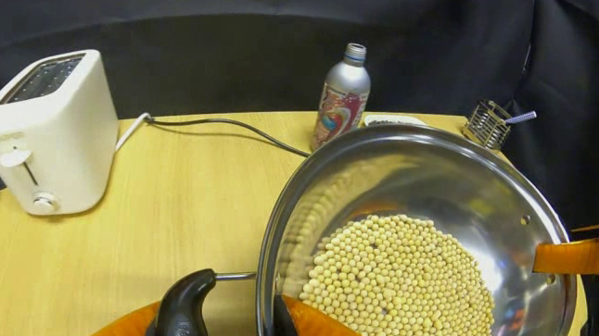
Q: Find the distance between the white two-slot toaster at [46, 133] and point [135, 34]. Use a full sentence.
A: Measured in 3D, the distance from the white two-slot toaster at [46, 133] to point [135, 34] is 31.8 cm.
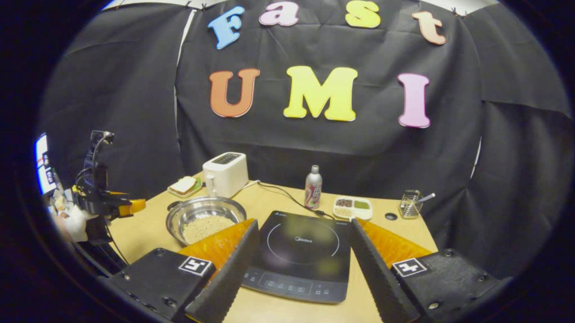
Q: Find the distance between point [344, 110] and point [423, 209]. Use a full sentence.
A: Measured in 3D, the distance from point [344, 110] to point [423, 209] is 76.0 cm.
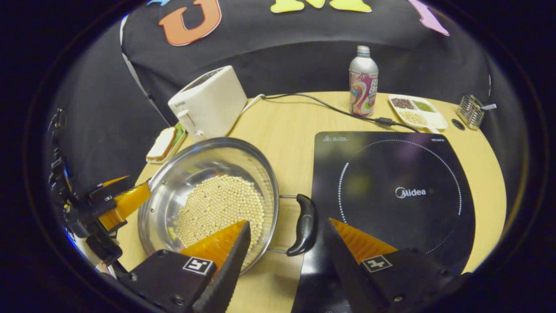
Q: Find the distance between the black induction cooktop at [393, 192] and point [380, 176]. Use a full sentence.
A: Measured in 3D, the distance from the black induction cooktop at [393, 192] to point [380, 176] is 3.2 cm.
